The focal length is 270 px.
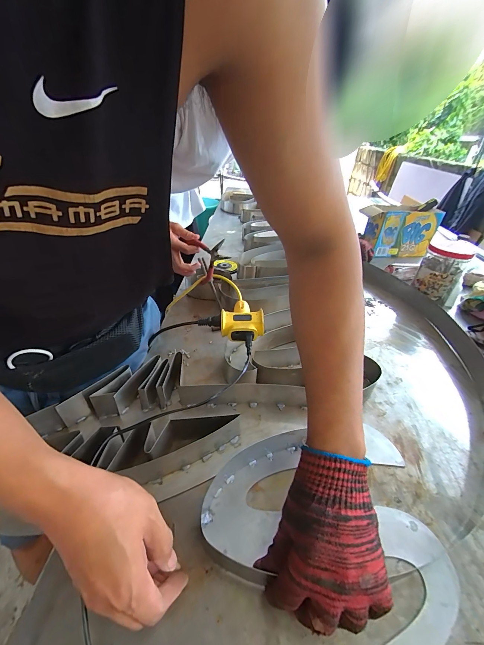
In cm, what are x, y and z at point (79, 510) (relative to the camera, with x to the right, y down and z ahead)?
(-12.6, 14.6, 20.9)

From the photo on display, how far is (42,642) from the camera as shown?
0.25 metres

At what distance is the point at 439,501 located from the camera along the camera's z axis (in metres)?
0.36

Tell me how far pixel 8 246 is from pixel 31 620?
13.74 inches

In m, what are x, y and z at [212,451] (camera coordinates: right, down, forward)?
(-0.043, 0.188, 0.393)

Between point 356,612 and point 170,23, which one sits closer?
point 170,23

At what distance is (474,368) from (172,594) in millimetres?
621

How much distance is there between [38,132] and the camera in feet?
0.53

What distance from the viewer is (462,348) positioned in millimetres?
577

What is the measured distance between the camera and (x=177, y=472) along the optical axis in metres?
0.37

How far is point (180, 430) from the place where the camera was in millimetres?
394

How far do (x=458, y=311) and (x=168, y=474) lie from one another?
33.53 inches

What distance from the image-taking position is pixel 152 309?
520 mm

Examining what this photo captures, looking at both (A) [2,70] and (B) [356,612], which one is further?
(B) [356,612]

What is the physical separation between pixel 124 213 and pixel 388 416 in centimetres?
49.2

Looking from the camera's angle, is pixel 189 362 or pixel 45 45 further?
pixel 189 362

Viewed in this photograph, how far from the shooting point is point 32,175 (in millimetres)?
172

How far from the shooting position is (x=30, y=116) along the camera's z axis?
15.5cm

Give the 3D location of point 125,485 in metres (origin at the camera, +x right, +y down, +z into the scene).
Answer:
(-0.102, 0.143, 0.235)

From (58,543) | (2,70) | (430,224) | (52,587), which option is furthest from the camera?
(430,224)

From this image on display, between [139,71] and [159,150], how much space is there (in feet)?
0.15

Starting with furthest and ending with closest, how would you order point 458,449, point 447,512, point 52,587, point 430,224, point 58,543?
point 430,224
point 458,449
point 447,512
point 52,587
point 58,543

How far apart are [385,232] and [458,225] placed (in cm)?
120.4
